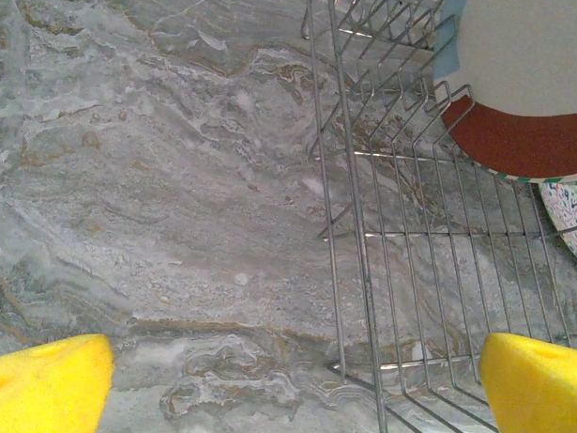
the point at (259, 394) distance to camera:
0.28 m
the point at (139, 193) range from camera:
0.30 m
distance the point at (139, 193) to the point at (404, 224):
0.25 m
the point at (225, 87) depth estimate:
0.35 m
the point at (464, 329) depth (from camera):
0.36 m
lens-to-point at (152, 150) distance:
0.31 m
